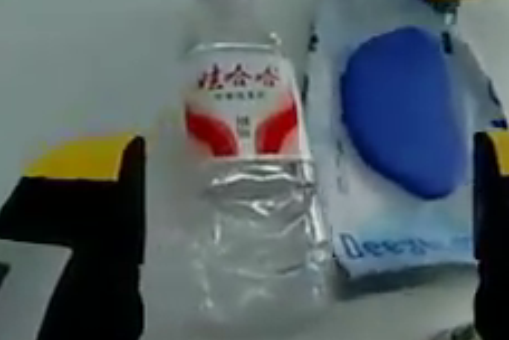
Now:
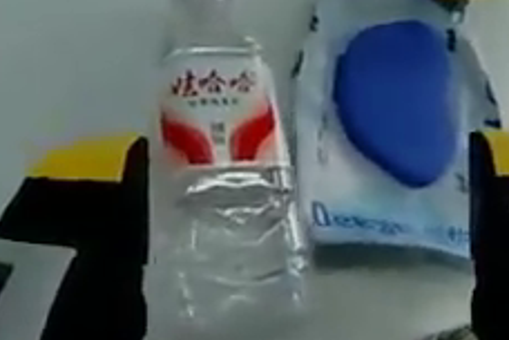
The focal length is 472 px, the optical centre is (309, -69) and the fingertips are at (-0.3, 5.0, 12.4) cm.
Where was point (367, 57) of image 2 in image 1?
[371, 67]
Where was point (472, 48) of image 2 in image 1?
[470, 50]
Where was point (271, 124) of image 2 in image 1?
[294, 118]
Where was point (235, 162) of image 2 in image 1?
[260, 155]
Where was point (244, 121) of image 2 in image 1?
[269, 115]
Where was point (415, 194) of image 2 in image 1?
[427, 207]
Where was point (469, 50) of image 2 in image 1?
[468, 52]
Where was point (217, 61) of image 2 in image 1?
[242, 56]
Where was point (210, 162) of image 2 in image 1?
[235, 154]
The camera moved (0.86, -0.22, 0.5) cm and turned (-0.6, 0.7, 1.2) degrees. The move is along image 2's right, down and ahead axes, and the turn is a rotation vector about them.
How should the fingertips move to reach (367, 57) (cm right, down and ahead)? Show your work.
In image 1: (371, 67)
Lens distortion: too large to triangulate
Depth by eye: about 26.2 cm
Right of the camera = (x - centre x) * depth / focal length = (367 - 309) * 26.2 / 472 = 3.2 cm
Down from the camera = (y - centre y) * depth / focal length = (57 - (-69)) * 26.2 / 472 = 7.0 cm
Offset = (right, down, depth) - fingertips = (3.2, 7.0, 26.2) - (-0.3, 5.0, 12.4) = (3.5, 2.0, 13.8) cm
If I closed now, would that point be between the fingertips? no
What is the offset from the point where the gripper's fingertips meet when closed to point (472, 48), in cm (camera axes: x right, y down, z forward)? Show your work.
In image 1: (470, 50)
Lens distortion: too large to triangulate
Depth by eye: about 29.2 cm
Right of the camera: about 10.7 cm
Down from the camera: about 7.7 cm
Offset = (right, down, depth) - fingertips = (10.7, 7.7, 29.2) - (-0.3, 5.0, 12.4) = (11.0, 2.7, 16.8) cm
If I closed now, would that point be between the fingertips? no
